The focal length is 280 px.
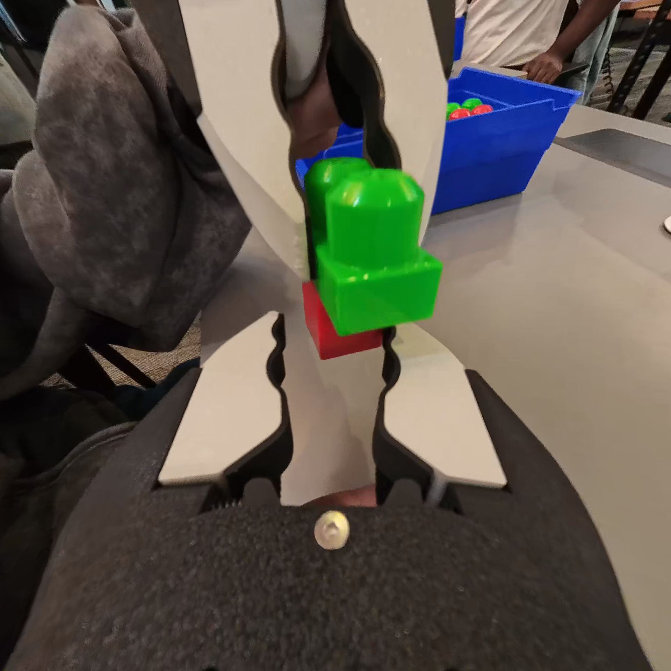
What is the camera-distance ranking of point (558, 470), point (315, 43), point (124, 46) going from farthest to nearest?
point (124, 46) → point (315, 43) → point (558, 470)

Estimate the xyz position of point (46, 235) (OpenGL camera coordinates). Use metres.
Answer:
(-0.205, 0.071, -0.200)

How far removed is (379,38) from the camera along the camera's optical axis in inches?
3.36

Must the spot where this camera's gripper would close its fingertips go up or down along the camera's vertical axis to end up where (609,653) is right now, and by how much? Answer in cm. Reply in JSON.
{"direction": "down", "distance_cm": 5.5}

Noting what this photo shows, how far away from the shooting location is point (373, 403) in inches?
8.13

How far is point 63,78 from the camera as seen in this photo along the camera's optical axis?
0.16m

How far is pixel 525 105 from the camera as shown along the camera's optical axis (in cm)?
28.4

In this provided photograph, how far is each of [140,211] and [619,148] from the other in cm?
65.2

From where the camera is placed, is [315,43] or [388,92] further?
[315,43]

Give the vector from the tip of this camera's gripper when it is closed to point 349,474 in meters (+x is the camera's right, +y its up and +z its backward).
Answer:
(0.010, -0.097, -0.035)

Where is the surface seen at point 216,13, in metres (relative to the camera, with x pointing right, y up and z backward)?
(-0.033, 0.089, -0.078)

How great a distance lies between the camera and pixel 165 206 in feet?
0.69

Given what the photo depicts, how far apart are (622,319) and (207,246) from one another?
1.158ft

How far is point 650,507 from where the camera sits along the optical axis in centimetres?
15.2

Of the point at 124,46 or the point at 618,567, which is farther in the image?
the point at 124,46

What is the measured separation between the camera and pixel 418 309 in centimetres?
8.2

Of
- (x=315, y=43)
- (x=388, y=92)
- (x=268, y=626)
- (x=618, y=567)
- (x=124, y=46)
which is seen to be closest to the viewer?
(x=268, y=626)

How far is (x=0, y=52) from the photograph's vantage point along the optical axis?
146.1cm

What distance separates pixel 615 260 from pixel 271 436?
371 millimetres

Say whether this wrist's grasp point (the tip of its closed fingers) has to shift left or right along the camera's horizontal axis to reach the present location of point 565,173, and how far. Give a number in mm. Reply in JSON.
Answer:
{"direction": "right", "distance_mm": 326}

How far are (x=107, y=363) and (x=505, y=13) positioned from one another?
1.85 metres

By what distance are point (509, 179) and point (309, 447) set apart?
0.39m

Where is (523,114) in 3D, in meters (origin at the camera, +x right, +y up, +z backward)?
(0.194, 0.228, -0.290)

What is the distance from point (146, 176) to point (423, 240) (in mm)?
270

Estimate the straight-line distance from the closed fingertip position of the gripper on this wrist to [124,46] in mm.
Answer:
209

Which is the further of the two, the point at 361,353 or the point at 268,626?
the point at 361,353

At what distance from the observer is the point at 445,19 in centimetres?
8.8
